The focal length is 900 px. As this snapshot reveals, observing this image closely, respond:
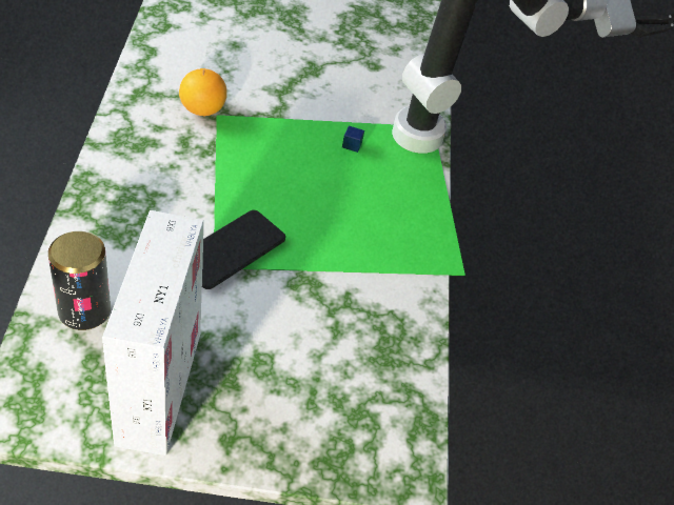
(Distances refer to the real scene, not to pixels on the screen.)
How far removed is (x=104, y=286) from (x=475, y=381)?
3.350ft

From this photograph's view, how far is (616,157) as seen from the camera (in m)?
2.458

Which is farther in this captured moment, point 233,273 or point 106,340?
point 233,273

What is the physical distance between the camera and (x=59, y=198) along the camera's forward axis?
6.865 ft

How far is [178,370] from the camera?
1012 millimetres

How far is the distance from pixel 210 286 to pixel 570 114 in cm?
165.2

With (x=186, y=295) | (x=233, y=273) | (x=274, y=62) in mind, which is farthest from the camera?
(x=274, y=62)

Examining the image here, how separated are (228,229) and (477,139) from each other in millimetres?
1309

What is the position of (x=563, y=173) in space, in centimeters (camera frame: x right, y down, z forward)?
(60.2, -21.1, 238.6)

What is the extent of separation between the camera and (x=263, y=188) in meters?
1.340

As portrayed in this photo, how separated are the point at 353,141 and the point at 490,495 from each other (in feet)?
2.542

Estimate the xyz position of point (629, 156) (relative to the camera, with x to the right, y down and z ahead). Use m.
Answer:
(0.802, -0.265, 2.468)

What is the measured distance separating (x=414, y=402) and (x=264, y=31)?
0.781m

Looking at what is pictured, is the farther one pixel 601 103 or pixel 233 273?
pixel 601 103

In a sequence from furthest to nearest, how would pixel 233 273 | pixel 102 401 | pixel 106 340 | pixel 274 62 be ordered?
pixel 274 62, pixel 233 273, pixel 102 401, pixel 106 340

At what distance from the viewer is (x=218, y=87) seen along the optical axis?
138.7 centimetres

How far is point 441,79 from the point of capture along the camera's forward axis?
1338 millimetres

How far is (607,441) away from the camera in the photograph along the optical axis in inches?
73.06

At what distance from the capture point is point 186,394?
1.097 metres

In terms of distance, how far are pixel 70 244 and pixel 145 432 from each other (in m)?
0.244

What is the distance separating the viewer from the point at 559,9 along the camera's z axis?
1402 mm

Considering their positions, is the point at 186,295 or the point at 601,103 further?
the point at 601,103

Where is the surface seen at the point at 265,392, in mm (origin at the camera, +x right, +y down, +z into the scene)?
(-88, 174, 1112)
